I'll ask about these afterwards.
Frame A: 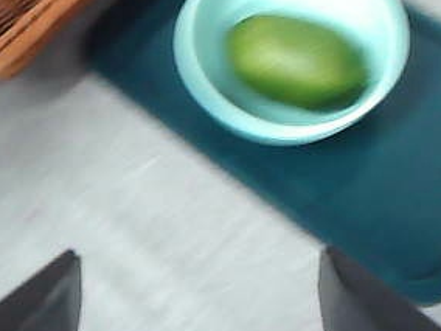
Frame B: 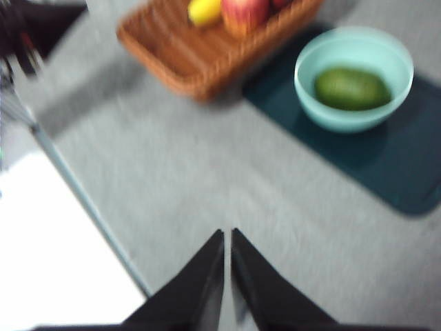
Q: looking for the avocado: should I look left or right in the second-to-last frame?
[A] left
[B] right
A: B
